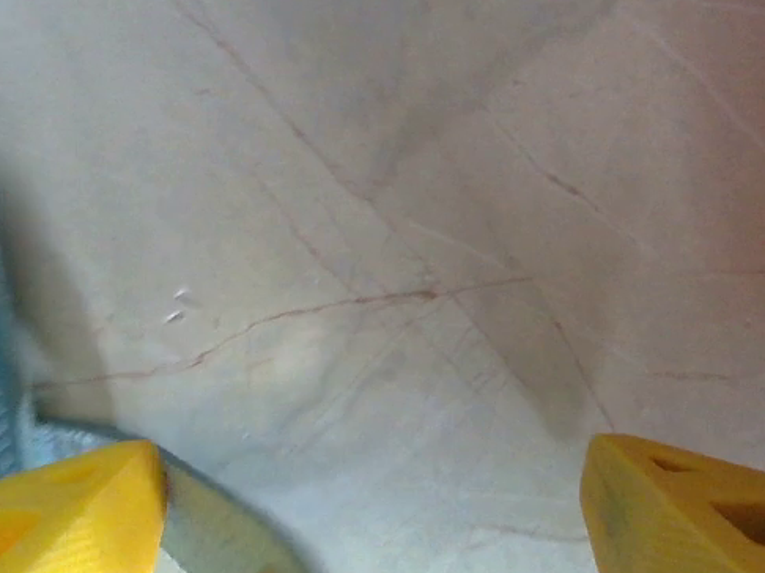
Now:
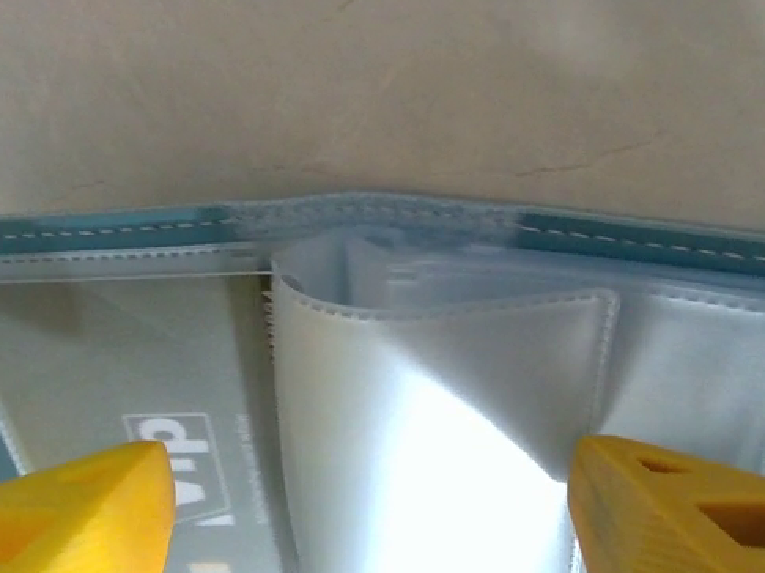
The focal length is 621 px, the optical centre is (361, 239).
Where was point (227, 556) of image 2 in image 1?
out of view
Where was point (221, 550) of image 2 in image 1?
out of view
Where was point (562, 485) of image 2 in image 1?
moved
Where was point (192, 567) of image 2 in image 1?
out of view
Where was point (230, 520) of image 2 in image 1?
out of view
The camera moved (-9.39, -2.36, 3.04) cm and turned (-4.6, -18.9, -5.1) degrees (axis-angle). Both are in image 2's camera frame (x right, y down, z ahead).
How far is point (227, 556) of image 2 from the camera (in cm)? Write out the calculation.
Match in image 1: out of view, so can't triangulate
Depth by eye ≈ 12.5 cm
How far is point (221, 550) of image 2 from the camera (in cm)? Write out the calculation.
Match in image 1: out of view, so can't triangulate
Depth by eye ≈ 12.4 cm
